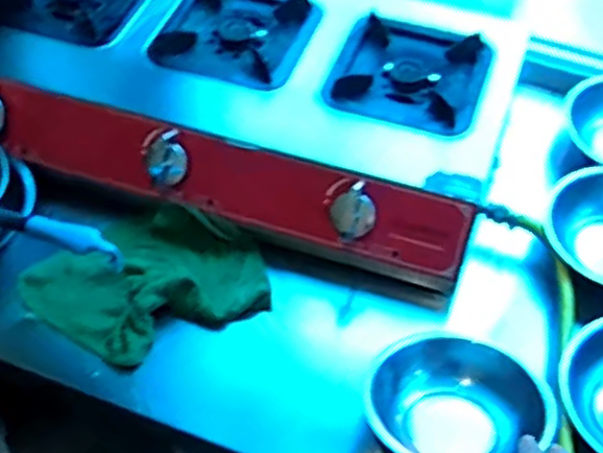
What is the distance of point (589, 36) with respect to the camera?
1350 millimetres

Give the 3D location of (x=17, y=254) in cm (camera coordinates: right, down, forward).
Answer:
(-32.5, 3.7, 85.6)

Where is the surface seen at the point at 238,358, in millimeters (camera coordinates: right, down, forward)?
(-72, 156, 826)

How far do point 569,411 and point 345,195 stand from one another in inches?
12.71

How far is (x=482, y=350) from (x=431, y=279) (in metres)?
0.115

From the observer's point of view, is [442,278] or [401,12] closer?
[442,278]

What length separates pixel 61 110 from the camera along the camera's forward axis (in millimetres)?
879

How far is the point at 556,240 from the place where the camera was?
0.808m

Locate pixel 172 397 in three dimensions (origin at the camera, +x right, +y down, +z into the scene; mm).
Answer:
(-136, 183, 753)

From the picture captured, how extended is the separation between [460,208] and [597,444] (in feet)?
0.923

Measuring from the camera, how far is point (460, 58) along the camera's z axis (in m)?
0.905

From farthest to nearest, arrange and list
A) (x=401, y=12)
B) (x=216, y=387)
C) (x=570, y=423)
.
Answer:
(x=401, y=12) > (x=216, y=387) > (x=570, y=423)

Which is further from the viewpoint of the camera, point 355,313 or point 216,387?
point 355,313

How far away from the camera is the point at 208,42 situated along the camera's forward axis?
0.935m

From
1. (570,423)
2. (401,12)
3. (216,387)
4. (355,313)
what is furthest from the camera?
(401,12)

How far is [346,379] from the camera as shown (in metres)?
0.846

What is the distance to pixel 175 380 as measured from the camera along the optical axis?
2.514ft

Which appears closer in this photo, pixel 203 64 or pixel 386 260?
pixel 386 260

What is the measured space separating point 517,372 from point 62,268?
51.8 cm

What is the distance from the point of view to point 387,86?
0.885 metres

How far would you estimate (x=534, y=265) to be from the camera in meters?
0.858

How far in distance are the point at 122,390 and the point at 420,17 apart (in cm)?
62.3

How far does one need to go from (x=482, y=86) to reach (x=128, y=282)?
48.2cm
